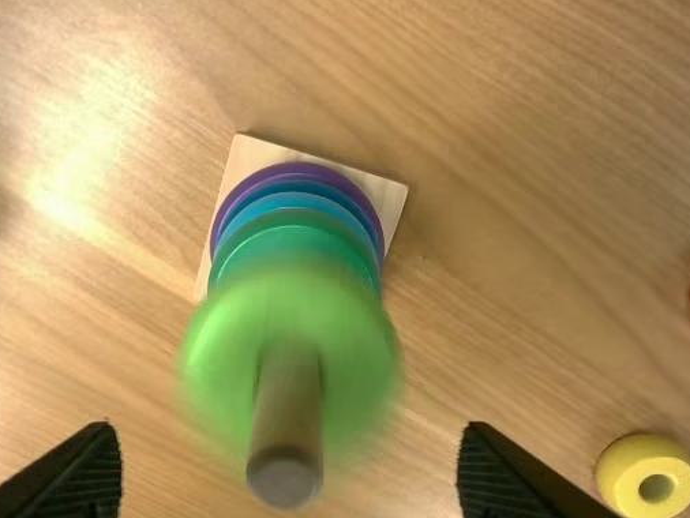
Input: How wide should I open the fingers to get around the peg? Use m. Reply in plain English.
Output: 0.013 meters
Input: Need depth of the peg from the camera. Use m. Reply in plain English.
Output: 0.096 meters, roughly.
